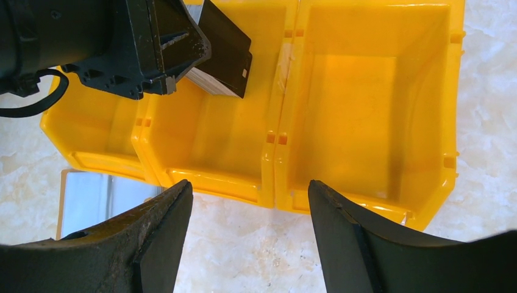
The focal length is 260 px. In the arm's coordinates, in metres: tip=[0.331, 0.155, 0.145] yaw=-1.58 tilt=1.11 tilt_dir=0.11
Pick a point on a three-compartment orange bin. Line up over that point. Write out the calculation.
Three-compartment orange bin: pixel (341, 119)
Where the gripper would land: (275, 193)
Offset right in the picture ≈ 0.061 m
Offset up in the picture ≈ 0.077 m
Picture right, in the arm's axes = (cos(yaw), sin(yaw)) = (cos(-1.58), sin(-1.58)) = (-0.009, -1.000)
Picture up, in the arm's axes = (-sin(yaw), cos(yaw)) = (1.000, -0.009)
Move = offset right · picture right + offset up · picture up = 0.061 · (-0.009, -1.000) + 0.077 · (1.000, -0.009) = (0.076, -0.062) m
Target = tip + move = (0.331, 0.155) + (0.076, -0.062) = (0.407, 0.093) m
Length of the move = √(0.076² + (-0.062)²) = 0.098 m
Lined up before moving (within 0.02 m)? 0.098 ≥ 0.02, so no
